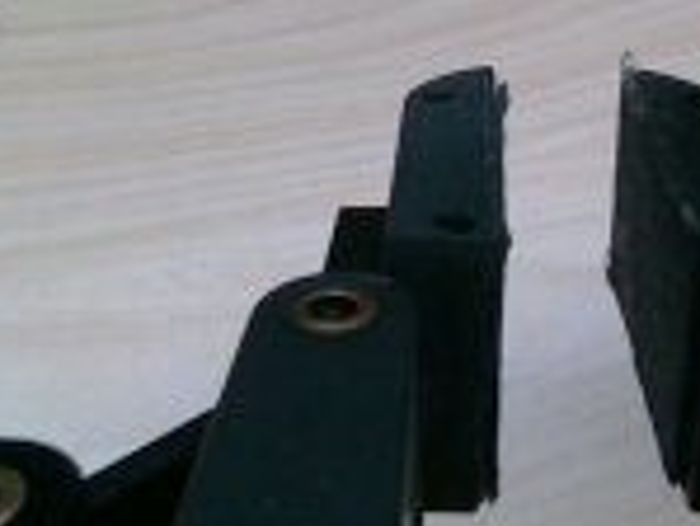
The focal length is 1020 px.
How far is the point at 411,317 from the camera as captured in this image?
7.4cm

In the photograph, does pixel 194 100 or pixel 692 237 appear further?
pixel 194 100

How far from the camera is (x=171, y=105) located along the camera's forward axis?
301 millimetres

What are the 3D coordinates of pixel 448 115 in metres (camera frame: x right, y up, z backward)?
(0.010, 0.015, -0.101)

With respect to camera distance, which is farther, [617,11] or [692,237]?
[617,11]

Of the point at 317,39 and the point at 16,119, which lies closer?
the point at 16,119

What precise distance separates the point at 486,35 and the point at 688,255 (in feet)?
0.829

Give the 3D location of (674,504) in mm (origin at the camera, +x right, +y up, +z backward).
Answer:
(78, -58, -243)

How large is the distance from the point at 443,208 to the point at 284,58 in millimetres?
237

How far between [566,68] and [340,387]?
26.7 centimetres

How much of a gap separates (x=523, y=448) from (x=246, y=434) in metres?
0.194

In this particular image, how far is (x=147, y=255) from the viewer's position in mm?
274

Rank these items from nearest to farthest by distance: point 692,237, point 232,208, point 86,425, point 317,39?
point 692,237, point 86,425, point 232,208, point 317,39

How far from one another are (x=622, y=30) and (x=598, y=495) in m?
0.160

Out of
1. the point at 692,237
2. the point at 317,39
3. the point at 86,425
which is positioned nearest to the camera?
the point at 692,237

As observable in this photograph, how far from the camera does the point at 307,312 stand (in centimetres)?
7.5

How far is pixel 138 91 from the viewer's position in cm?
30.3

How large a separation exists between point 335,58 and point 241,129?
3.9cm

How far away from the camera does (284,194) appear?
286 mm

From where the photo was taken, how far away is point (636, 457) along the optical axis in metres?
0.249

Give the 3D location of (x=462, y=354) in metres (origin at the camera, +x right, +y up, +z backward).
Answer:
(0.009, -0.007, -0.084)

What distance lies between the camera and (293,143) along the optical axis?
0.972 ft

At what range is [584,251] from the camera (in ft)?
0.916
